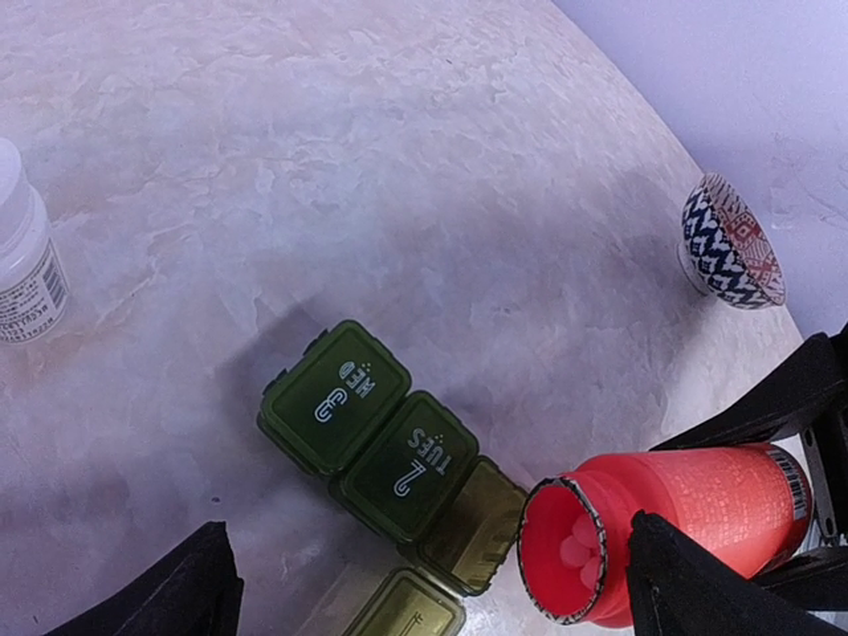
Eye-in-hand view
In the photo, the blue-patterned bowl at column 725, row 252 appears, relative to the white bottle at column 33, row 288, more to the right.
Since the orange bottle at column 740, row 497 won't move, the white bottle at column 33, row 288 must go to the right in the image to meet it.
the blue-patterned bowl at column 725, row 252 is the destination; in depth from the camera, the white bottle at column 33, row 288 goes farther
